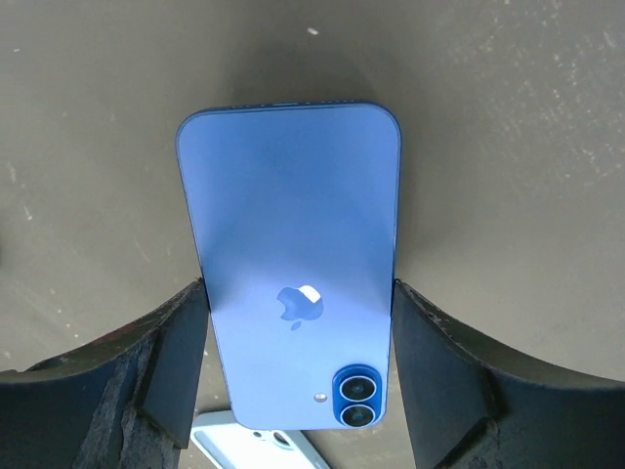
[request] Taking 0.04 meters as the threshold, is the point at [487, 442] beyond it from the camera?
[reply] Yes.
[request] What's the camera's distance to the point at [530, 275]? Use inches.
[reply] 5.9 inches.
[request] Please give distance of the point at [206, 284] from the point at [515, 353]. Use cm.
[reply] 10.1 centimeters.
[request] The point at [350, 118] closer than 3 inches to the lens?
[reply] No.
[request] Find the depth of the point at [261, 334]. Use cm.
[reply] 15.1 centimeters.
